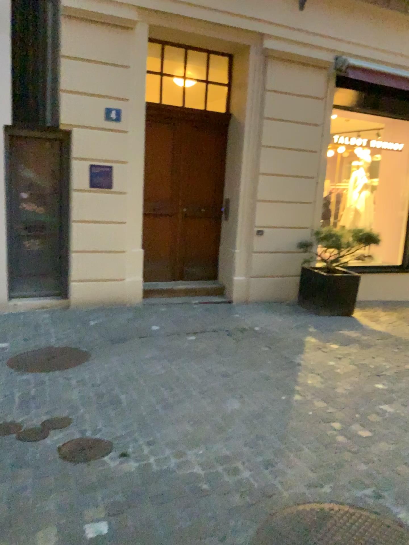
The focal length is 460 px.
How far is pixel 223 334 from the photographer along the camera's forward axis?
4.99 m

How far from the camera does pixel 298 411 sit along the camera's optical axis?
3.10m

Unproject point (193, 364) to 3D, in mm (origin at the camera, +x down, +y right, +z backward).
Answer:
(854, -86, -3986)

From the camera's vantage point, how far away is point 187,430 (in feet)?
9.05

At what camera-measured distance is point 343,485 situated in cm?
222

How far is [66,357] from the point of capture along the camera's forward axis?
159 inches

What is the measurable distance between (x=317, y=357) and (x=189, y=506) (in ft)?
8.45

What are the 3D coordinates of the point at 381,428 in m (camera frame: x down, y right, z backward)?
(1.03, 1.13, -2.91)

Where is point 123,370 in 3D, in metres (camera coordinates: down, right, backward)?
(0.86, -0.66, -3.77)

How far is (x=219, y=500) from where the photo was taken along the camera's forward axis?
6.84 feet

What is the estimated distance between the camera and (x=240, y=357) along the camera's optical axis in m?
4.21

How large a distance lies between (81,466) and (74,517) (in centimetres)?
42

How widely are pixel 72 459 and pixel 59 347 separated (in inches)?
82.4

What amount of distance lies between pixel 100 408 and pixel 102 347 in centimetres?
139

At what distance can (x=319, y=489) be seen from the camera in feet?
7.15

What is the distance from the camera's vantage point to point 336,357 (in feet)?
14.3
